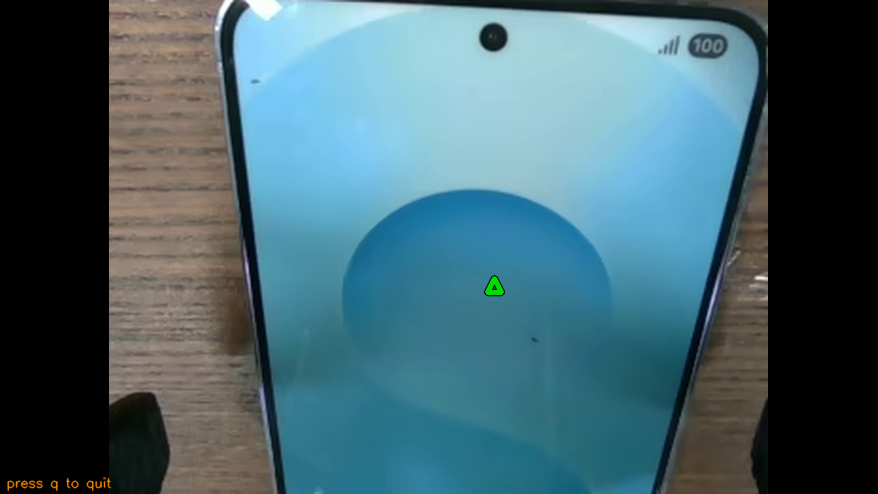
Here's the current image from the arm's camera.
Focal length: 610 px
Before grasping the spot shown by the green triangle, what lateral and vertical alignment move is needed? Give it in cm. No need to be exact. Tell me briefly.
Approximately 1 centimetre to the right and 2 centimetres up.
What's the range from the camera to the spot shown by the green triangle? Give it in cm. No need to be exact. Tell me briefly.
Maybe 9 centimetres.
